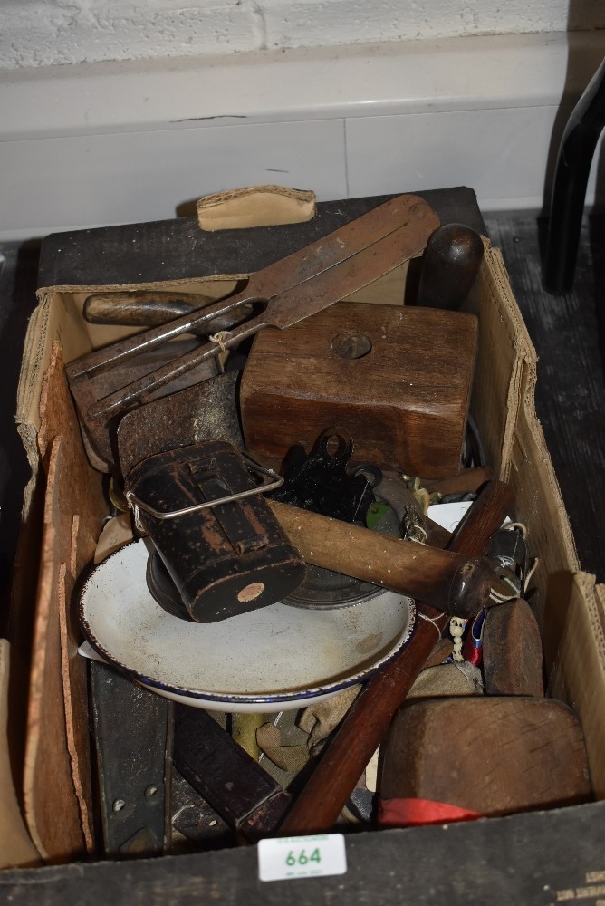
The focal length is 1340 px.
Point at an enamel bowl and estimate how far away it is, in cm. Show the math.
Location: (237, 644)
Opposite edges: (82, 625), (395, 655)
Size in pixels = sqrt((395 - 82)^2 + (655 - 625)^2) = 314 px
True size: about 19.9 cm
Depth = focal length * true size / size in pixels = 1340 * 19.9 / 314 = 84.9 cm
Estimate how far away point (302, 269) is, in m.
0.959
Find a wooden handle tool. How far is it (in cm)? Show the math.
Location: (386, 689)
Opposite edges: (299, 833), (505, 486)
Size in pixels = sqrt((505 - 299)^2 + (833 - 486)^2) = 404 px
True size: about 24.4 cm
Depth = focal length * true size / size in pixels = 1340 * 24.4 / 404 = 80.9 cm
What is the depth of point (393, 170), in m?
1.153
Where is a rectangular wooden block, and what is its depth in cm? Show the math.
Location: (365, 385)
Opposite edges: (242, 387), (470, 383)
Size in pixels = sqrt((470 - 242)^2 + (387 - 383)^2) = 228 px
True size: about 15.8 cm
Depth = focal length * true size / size in pixels = 1340 * 15.8 / 228 = 92.9 cm
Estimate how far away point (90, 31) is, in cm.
110.3
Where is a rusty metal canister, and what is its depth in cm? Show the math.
Location: (214, 533)
Opposite edges: (158, 455), (268, 603)
Size in pixels = sqrt((268 - 158)^2 + (603 - 455)^2) = 184 px
True size: about 11.1 cm
Depth = focal length * true size / size in pixels = 1340 * 11.1 / 184 = 80.8 cm
